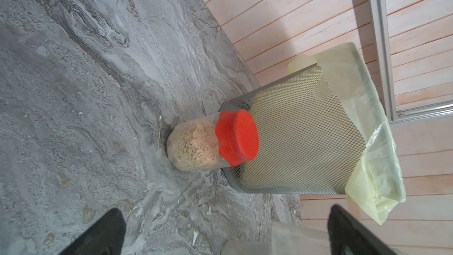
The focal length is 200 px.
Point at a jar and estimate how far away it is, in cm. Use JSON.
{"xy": [213, 142], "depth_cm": 26.7}
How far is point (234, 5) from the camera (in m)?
0.583
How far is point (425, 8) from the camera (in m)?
0.535
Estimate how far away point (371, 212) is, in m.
0.296
